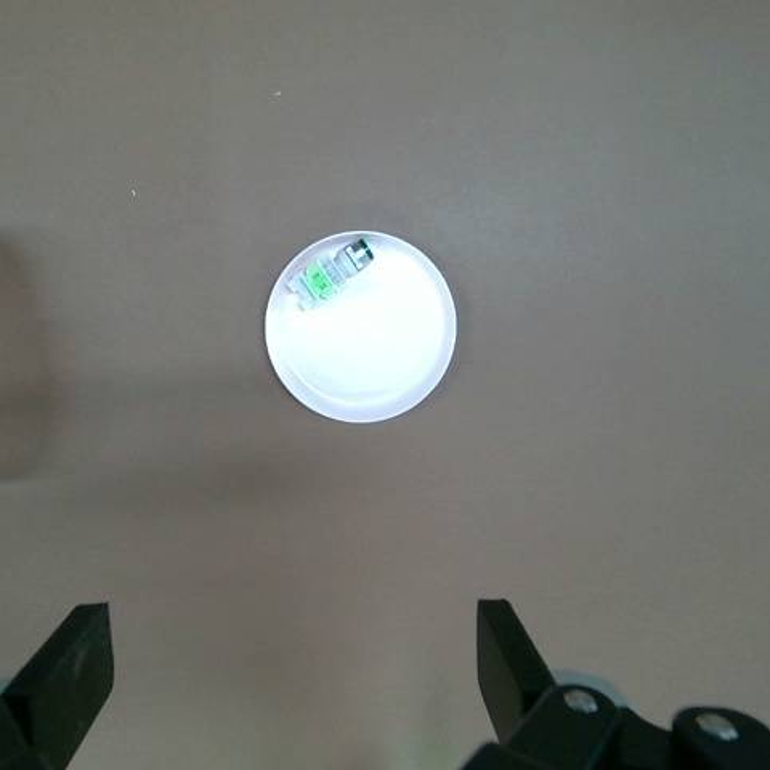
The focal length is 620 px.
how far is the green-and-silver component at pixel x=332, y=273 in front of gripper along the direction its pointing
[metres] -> Roughly 0.434 metres.
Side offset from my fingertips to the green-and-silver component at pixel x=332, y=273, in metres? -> Something like 0.012 metres right.
